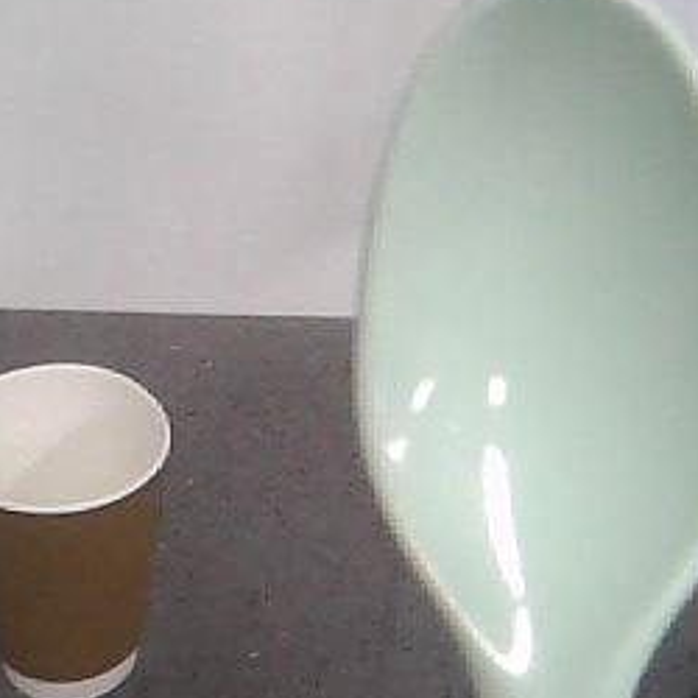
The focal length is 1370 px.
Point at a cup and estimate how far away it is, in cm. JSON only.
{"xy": [54, 448], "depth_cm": 59.0}
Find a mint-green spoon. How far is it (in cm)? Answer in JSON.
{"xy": [562, 344], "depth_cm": 13.0}
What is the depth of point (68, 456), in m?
0.593
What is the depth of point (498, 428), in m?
0.127
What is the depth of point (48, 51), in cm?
71.6
